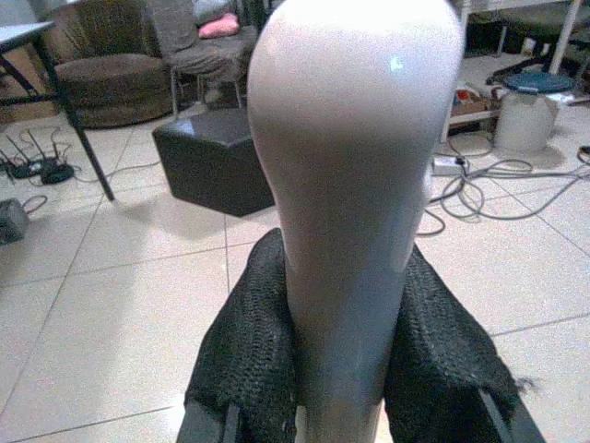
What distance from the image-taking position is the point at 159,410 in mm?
798

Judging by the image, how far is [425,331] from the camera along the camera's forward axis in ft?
0.20

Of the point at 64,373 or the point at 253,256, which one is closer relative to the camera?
the point at 253,256

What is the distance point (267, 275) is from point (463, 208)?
4.438 feet

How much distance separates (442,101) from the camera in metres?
0.06

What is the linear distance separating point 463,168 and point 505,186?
16.5 cm

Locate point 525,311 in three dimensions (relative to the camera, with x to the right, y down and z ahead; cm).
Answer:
(57.0, 21.5, 93.5)

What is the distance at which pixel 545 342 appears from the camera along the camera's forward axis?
0.86m

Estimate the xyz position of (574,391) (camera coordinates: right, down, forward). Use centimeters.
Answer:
(57.2, 34.2, 77.6)

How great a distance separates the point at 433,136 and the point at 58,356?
1094 mm

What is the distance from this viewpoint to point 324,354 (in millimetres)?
63

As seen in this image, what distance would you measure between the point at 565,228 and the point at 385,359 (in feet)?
4.51

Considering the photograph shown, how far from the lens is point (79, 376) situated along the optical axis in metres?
0.87

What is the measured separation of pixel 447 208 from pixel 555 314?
0.48 metres

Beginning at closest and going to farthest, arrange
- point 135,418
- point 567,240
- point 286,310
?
point 286,310
point 135,418
point 567,240

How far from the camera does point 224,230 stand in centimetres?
128.3

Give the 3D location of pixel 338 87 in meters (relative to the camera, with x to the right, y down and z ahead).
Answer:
(0.007, -0.021, 0.058)

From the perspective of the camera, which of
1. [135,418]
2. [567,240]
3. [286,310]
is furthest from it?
[567,240]

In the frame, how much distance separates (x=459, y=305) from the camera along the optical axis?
0.218 ft

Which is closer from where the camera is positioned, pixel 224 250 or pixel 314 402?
pixel 314 402

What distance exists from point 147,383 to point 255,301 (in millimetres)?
913

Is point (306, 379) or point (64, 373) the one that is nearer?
point (306, 379)

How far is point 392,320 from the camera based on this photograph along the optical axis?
6.2 cm
